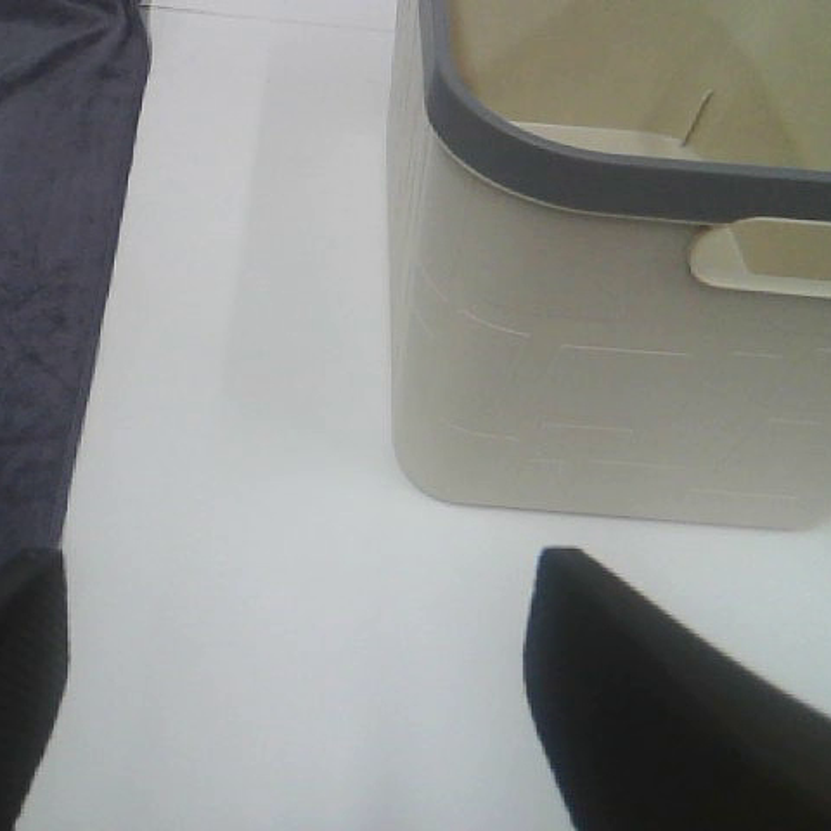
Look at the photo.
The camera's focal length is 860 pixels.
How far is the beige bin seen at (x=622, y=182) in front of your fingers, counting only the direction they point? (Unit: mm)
146 mm.
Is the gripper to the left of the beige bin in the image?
Yes.
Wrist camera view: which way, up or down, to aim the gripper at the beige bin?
Up.
